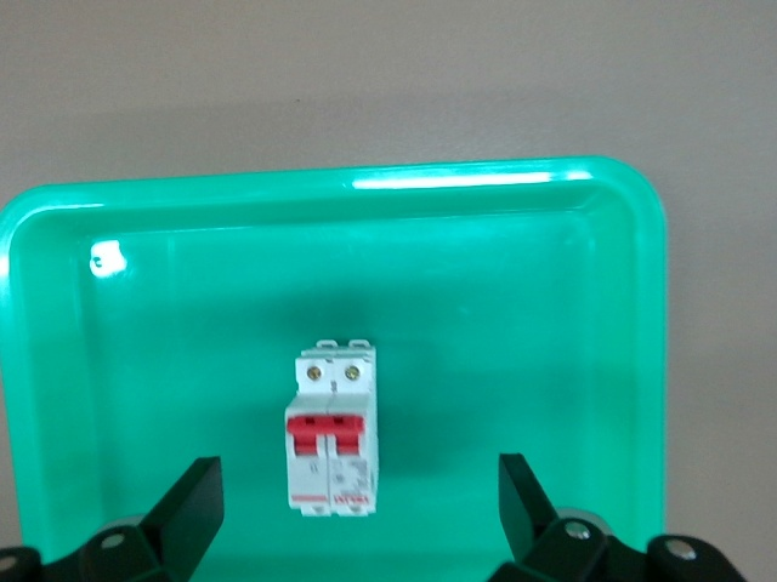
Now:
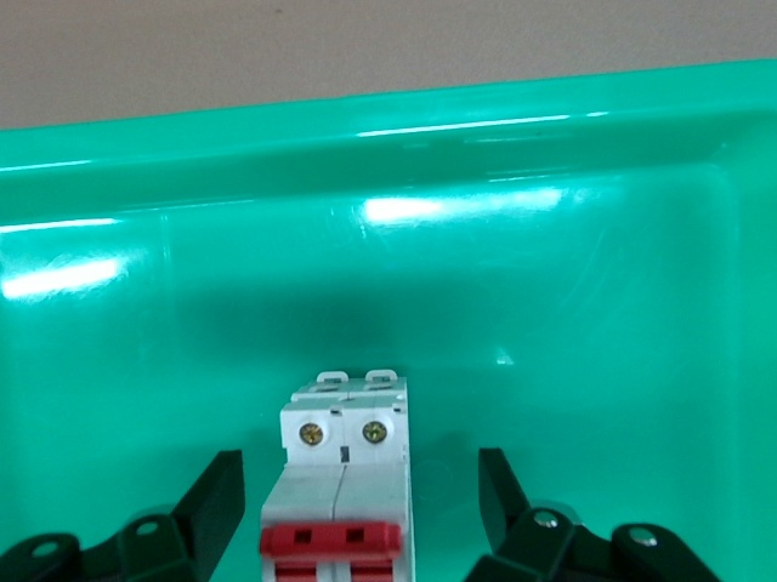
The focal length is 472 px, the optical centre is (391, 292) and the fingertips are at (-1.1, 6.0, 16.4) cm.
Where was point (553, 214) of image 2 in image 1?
[474, 240]
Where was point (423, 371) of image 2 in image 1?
[387, 341]
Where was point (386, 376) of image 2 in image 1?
[362, 344]
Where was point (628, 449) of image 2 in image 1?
[523, 396]
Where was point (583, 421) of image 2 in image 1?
[494, 377]
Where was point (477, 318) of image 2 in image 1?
[424, 307]
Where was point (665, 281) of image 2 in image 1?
[547, 286]
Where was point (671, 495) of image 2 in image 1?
[552, 428]
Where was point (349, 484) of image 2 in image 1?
[336, 400]
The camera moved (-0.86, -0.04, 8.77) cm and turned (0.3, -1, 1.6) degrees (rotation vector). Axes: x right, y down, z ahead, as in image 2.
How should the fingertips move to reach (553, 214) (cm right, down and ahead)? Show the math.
Match in image 1: (474, 240)
Lens distortion: small
With the camera's turn undone = (474, 240) rotated by (-0.3, 1, -1.6) degrees = (481, 240)
Parallax in x = 481 - 553 = -72 px
Pixels from centre = 481 - 391 = 90 px
Depth = (focal length · move right - pixels from centre · move ahead) / parallax = (472 · (-0.86) - 90 · 8.77) / (-72) = (-405.92 - 789.3) / (-72) = -1195.22 / (-72) = 16.6 cm
Right of the camera = (x - centre x) · depth / focal length = (553 - 391) · 16.6 / 472 = 5.7 cm
Down from the camera = (y - centre y) · depth / focal length = (214 - 292) · 16.6 / 472 = -2.7 cm
From the fingertips = (right, down, depth) - fingertips = (5.7, -2.7, 16.6) - (-1.1, 6.0, 16.4) = (6.8, -8.7, 0.2) cm
Would the fingertips close on that exact spot? no
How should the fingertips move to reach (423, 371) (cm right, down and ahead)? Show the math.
Match in image 1: (387, 341)
Lens distortion: small
With the camera's turn undone = (387, 341) rotated by (-0.3, 1, -1.6) degrees = (397, 343)
Parallax in y = 343 - 371 = -28 px
Pixels from centre = 343 - 292 = 51 px
Depth = (focal length · move down - pixels from centre · move ahead) / parallax = (472 · (-0.04) - 51 · 8.77) / (-28) = (-18.88 - 447.27) / (-28) = -466.15 / (-28) = 16.6 cm
Right of the camera = (x - centre x) · depth / focal length = (423 - 391) · 16.6 / 472 = 1.1 cm
Down from the camera = (y - centre y) · depth / focal length = (371 - 292) · 16.6 / 472 = 2.8 cm
From the fingertips = (right, down, depth) - fingertips = (1.1, 2.8, 16.6) - (-1.1, 6.0, 16.4) = (2.2, -3.2, 0.2) cm
Would the fingertips close on that exact spot? no
